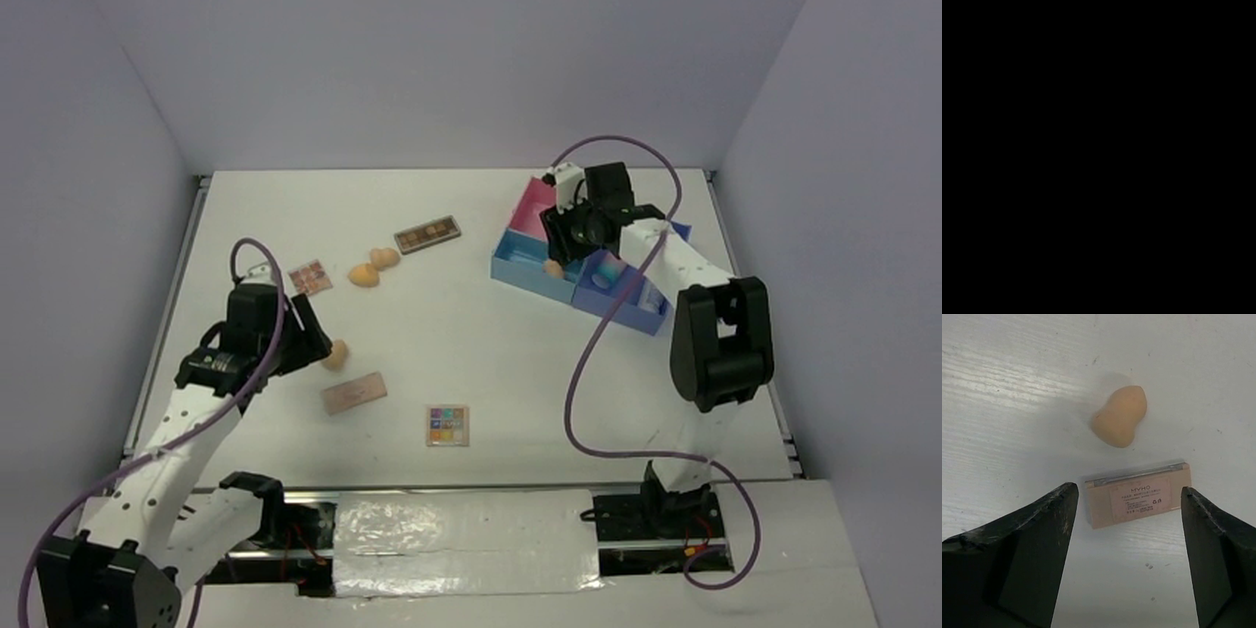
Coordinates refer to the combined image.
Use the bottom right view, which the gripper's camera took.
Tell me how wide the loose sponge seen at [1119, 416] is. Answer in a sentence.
It measures about 34 millimeters.
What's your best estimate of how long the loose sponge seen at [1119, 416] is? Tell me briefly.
About 55 millimeters, I think.
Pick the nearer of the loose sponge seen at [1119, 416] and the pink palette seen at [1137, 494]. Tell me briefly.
the loose sponge
